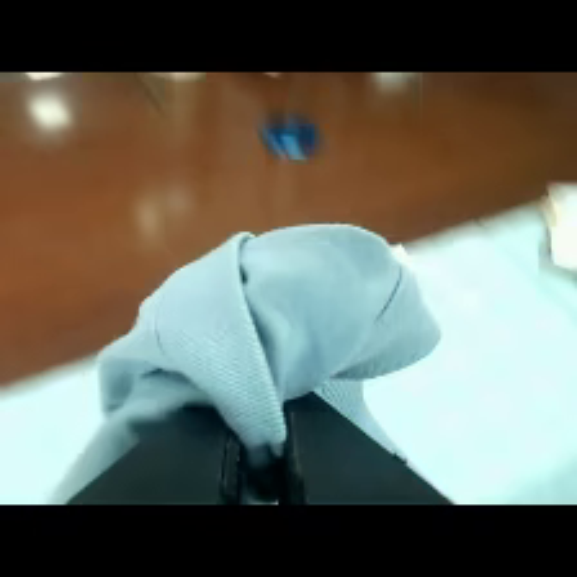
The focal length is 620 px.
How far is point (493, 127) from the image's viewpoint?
1.046m

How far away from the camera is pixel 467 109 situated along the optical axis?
1075 mm

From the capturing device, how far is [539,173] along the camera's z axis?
38.36 inches

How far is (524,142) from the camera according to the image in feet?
3.362

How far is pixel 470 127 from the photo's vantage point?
1.041 m

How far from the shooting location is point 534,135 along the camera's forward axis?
1040 millimetres

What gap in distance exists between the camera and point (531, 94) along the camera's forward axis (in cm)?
111.9
